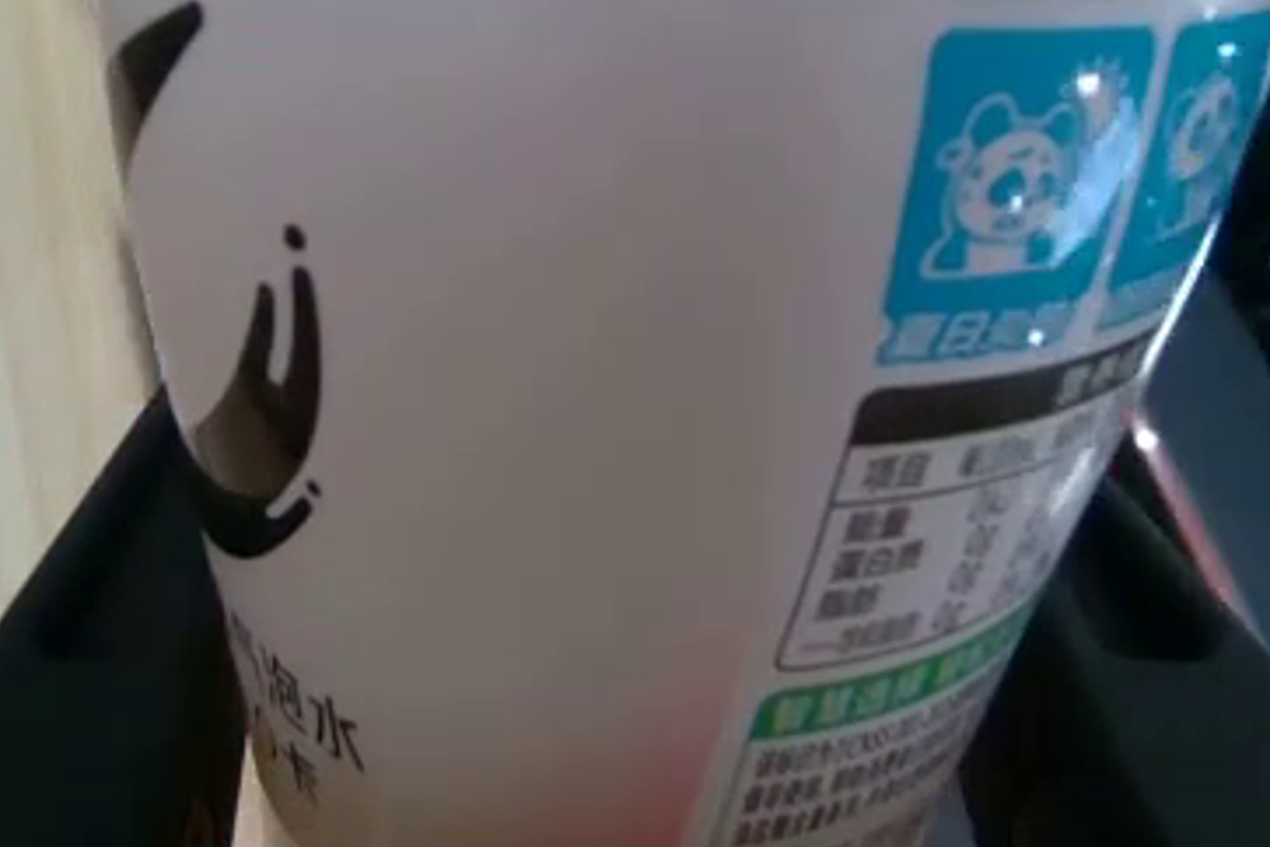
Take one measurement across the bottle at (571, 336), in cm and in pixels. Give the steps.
True size ≈ 5.9 cm
Edges: (155, 336), (1163, 336)
Apparent size = 1163 − 155 = 1008 px
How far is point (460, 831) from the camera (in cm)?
7.8
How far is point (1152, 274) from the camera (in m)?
0.062
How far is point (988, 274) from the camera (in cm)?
5.7
